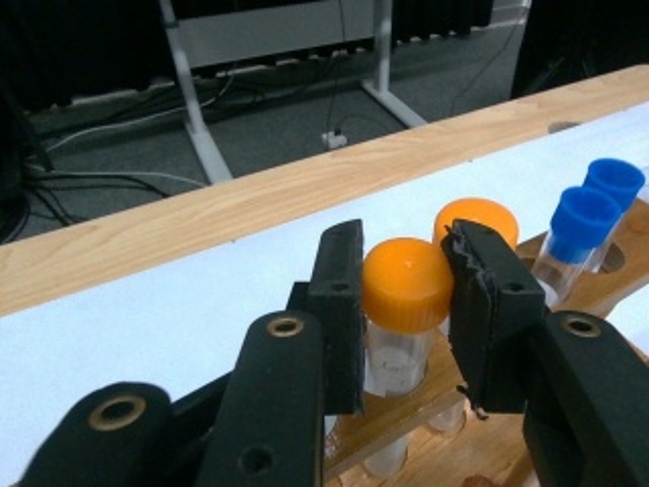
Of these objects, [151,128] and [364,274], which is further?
[151,128]

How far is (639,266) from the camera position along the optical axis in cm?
14.9

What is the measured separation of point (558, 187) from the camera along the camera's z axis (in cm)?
32.4

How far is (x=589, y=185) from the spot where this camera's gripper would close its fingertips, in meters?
0.070

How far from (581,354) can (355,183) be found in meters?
0.322

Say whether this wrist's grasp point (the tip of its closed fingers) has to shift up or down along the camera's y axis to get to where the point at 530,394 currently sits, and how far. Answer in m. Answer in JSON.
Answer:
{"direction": "down", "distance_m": 0.018}

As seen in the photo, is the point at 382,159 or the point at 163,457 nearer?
the point at 163,457

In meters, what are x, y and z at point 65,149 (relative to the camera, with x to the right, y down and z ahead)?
(-0.904, -0.332, 1.631)

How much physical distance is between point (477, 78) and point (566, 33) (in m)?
0.678

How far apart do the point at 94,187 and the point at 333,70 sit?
1171 millimetres

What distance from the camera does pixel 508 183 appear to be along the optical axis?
0.331m

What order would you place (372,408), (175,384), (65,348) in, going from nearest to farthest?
1. (372,408)
2. (175,384)
3. (65,348)

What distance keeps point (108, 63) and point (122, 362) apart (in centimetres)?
192.6

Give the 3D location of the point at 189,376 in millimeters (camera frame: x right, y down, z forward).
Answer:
(-66, 66, 225)

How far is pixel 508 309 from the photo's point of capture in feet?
0.229

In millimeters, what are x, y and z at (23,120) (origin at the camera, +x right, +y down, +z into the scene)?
(-769, -315, 1200)

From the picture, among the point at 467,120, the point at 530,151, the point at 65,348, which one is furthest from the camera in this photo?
the point at 467,120

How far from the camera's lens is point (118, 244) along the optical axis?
33.0 cm

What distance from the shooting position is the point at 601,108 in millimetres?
458

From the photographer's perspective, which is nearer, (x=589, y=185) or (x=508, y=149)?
(x=589, y=185)

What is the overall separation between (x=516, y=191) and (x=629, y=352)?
288 millimetres

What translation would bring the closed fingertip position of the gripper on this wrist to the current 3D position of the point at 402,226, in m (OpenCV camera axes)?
(0.034, -0.019, 0.188)

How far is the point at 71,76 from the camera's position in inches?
70.96

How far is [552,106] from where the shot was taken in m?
0.465

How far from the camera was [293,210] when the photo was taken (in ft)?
1.154

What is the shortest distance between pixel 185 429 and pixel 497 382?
5.2cm

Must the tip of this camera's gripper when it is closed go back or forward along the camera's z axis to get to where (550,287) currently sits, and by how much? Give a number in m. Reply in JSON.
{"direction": "forward", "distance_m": 0.026}
